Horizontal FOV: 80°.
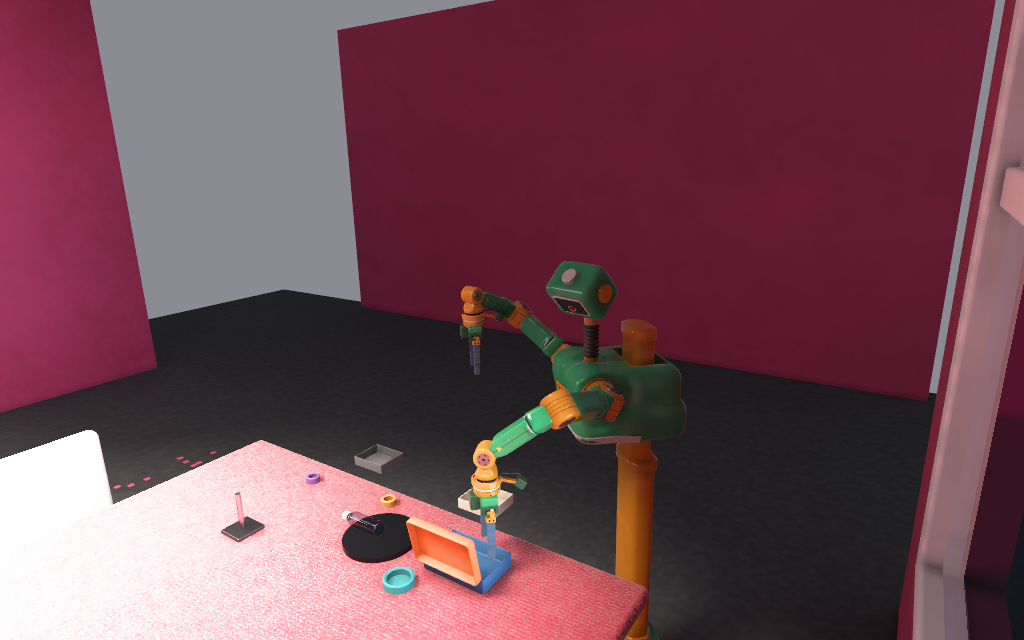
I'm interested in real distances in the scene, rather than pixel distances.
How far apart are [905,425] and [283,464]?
371.7cm

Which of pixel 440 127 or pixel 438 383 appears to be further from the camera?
pixel 440 127

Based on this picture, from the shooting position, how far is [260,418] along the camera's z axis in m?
4.131

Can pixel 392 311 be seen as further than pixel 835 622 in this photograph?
Yes

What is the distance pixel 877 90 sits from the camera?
3.926m

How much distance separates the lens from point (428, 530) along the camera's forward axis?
1.343 meters

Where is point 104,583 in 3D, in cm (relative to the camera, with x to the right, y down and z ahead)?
(-95.9, 62.0, 142.8)

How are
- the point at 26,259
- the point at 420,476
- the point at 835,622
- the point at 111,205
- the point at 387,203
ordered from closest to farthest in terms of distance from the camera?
1. the point at 835,622
2. the point at 420,476
3. the point at 26,259
4. the point at 111,205
5. the point at 387,203

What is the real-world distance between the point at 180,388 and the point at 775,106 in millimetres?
4891

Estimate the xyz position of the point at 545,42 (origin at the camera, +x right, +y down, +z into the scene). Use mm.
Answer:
(282, -2339, 5118)

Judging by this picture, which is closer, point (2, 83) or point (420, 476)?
point (420, 476)

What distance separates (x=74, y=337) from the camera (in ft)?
15.253

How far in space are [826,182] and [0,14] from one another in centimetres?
569.3

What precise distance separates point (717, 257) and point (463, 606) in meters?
3.970

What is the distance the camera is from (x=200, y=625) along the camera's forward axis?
129.2cm

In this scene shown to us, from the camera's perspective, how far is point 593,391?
1.448 meters

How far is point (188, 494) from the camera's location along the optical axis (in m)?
1.803

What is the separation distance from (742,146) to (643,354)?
338.6 centimetres

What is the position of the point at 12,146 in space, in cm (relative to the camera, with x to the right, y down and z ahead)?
(-344.5, -119.7, 418.7)

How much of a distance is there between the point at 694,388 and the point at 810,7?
269.4 centimetres

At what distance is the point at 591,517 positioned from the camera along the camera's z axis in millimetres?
2926

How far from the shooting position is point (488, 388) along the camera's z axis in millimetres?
4576

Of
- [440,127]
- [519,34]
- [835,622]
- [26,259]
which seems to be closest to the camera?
[835,622]
